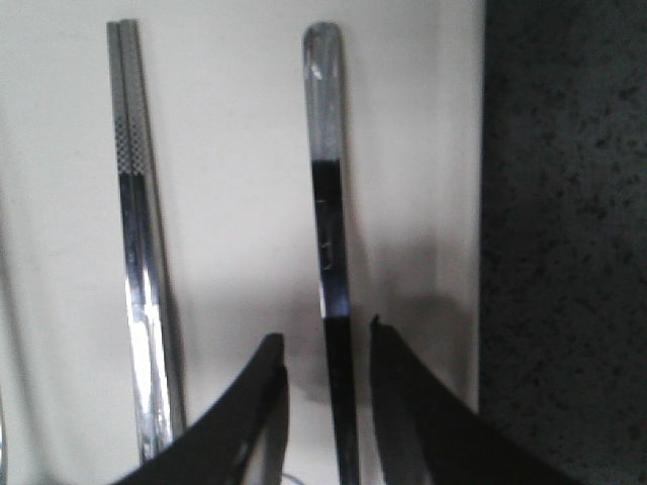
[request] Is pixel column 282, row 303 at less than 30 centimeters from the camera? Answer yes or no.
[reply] Yes.
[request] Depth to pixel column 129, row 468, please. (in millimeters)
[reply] 146 millimeters.
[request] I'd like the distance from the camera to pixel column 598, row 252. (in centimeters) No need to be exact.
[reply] 12 centimeters.
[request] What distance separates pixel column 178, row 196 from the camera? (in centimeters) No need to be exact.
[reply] 14 centimeters.
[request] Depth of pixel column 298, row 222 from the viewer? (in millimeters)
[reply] 131 millimeters.
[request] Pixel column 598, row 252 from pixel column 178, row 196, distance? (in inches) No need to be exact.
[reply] 4 inches.
